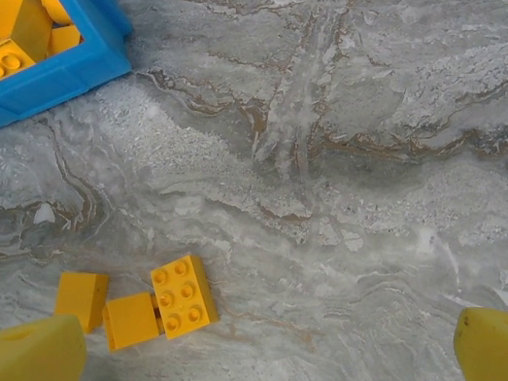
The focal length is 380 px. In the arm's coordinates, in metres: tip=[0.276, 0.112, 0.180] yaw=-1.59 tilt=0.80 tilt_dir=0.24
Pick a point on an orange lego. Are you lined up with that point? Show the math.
Orange lego: pixel (187, 307)
Where the gripper would land if it went straight down: (333, 319)
Gap right in the image: about -0.092 m
Gap up in the image: about 0.008 m
Image right, in the arm's axes = (cos(yaw), sin(yaw)) = (cos(-1.59), sin(-1.59)) = (-0.019, -1.000)
Image up, in the arm's axes = (-sin(yaw), cos(yaw)) = (1.000, -0.019)
Move = gap right * image right + gap up * image up = -0.092 * (-0.019, -1.000) + 0.008 * (1.000, -0.019) = (0.010, 0.092) m
Target = tip + move = (0.276, 0.112) + (0.010, 0.092) = (0.286, 0.204) m
Distance to move = sqrt(0.010^2 + 0.092^2) = 0.093 m
Lined up (within 0.02 m)? 0.093 >= 0.02, so no
